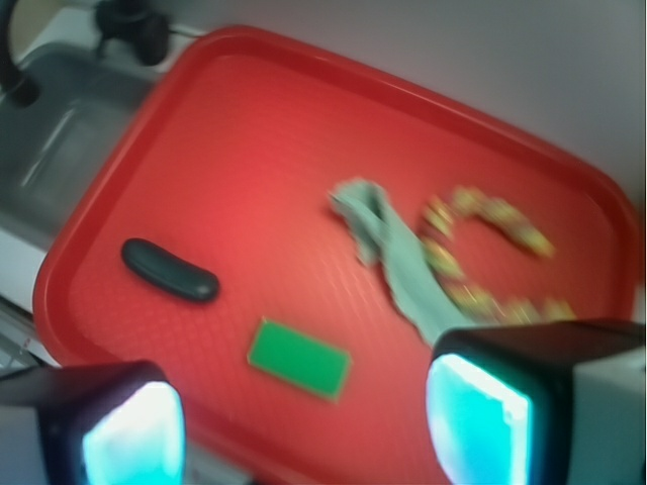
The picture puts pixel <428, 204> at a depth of 9.4 in.
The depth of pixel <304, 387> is 8.2 in.
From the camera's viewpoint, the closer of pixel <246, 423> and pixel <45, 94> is pixel <246, 423>.
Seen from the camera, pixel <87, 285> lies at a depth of 8.8 in.
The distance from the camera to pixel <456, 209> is 9.2 in.
